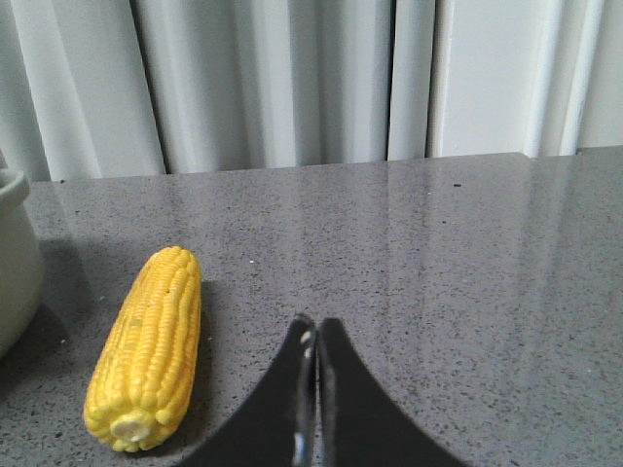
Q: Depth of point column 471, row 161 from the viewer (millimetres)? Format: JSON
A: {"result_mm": 633}
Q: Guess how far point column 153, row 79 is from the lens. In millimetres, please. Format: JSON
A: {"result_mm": 604}
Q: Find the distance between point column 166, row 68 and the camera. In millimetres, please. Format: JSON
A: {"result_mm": 589}
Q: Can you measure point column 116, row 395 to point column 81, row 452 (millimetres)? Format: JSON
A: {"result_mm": 52}
